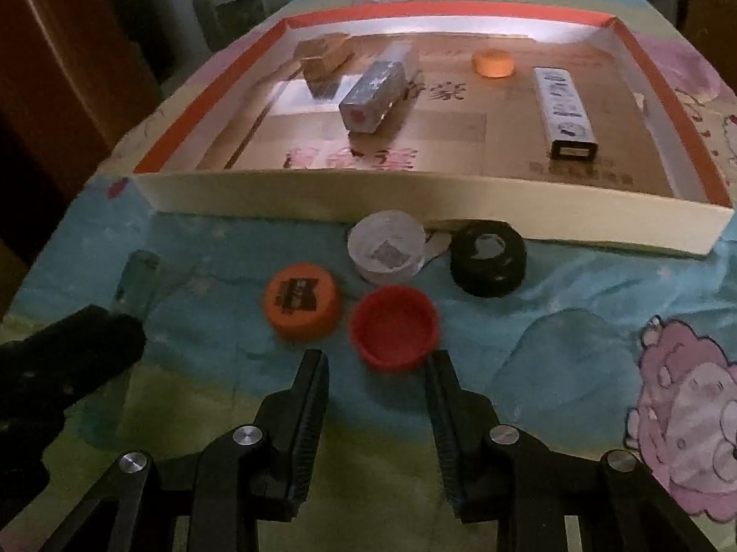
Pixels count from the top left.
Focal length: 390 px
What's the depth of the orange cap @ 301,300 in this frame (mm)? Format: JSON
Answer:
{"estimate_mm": 144}
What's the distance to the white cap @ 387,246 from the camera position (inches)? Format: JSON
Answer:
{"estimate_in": 6.0}
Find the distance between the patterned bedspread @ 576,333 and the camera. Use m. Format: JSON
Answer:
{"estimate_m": 0.128}
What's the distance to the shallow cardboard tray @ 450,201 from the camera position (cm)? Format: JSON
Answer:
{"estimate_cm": 14.9}
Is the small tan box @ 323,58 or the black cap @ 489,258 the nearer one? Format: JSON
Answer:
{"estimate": "black cap"}
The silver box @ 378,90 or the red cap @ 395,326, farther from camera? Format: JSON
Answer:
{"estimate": "silver box"}
